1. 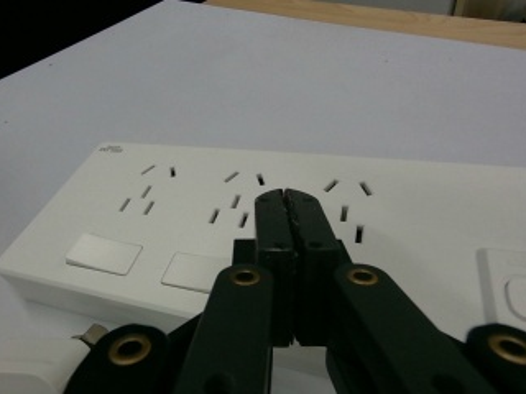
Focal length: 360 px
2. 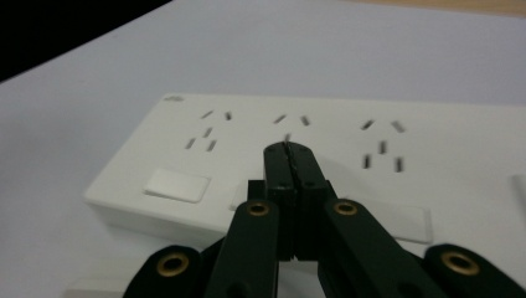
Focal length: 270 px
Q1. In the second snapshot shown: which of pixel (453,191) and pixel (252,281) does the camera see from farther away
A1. Pixel (453,191), it's more distant.

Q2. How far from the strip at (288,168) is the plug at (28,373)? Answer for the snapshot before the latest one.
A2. Straight line: 11.6 cm.

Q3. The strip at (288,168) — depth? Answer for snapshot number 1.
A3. I'd say 15.8 cm.

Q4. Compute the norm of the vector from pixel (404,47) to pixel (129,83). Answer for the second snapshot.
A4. approx 24.4 cm

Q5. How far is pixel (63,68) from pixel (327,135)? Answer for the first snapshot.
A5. About 28.9 cm apart.

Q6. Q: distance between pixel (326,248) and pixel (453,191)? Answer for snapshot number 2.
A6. I get 6.2 cm.

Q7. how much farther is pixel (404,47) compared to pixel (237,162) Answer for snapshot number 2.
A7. Just about 8.8 cm.

